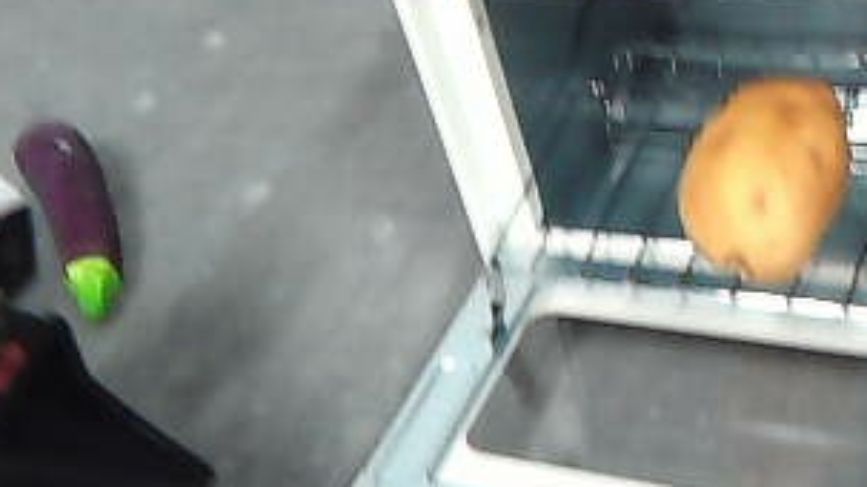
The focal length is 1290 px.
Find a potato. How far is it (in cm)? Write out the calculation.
Position in the image: (762, 187)
Opposite edges: (721, 264), (813, 79)
Size in pixels = sqrt((813 - 721)^2 + (264 - 79)^2) = 207 px
Real size: about 8.6 cm
Depth = focal length * real size / size in pixels = 1290 * 8.6 / 207 = 53.6 cm
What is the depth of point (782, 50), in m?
0.67
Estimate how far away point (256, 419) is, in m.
0.63
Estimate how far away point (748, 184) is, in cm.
49.2
